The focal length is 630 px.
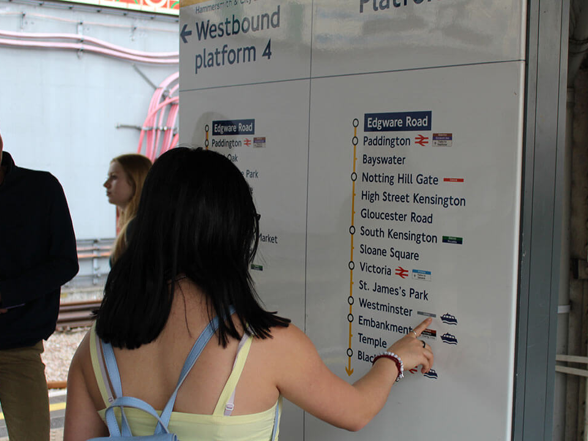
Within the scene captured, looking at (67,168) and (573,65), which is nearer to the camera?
(573,65)

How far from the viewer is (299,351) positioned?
1293 mm

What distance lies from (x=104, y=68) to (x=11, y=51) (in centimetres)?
135

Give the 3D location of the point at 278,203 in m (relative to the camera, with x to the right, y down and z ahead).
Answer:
(-0.05, -0.06, 2.26)

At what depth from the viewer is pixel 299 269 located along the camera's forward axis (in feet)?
7.18

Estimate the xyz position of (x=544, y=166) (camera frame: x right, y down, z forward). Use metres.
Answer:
(0.63, -0.14, 1.56)

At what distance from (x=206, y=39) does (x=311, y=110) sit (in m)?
0.76

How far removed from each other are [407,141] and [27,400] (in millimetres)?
2133

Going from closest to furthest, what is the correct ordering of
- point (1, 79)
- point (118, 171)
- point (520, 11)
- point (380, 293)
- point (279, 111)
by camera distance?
point (520, 11)
point (380, 293)
point (279, 111)
point (118, 171)
point (1, 79)

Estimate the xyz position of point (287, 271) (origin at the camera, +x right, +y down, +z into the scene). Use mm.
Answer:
(-22, 181, 2253)

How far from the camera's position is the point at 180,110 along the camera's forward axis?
2.70m

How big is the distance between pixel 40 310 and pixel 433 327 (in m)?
1.91

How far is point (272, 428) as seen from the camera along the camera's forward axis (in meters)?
1.31

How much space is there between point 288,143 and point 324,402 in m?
1.09

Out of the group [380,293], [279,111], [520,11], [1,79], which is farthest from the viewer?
[1,79]

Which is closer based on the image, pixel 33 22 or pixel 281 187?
pixel 281 187

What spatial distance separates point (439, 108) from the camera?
169 cm

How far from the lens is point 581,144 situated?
2.25 m

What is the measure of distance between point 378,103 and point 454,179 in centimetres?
35

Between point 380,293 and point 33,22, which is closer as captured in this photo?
point 380,293

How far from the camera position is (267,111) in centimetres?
229

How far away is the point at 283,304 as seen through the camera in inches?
90.1

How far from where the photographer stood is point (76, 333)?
23.7 ft
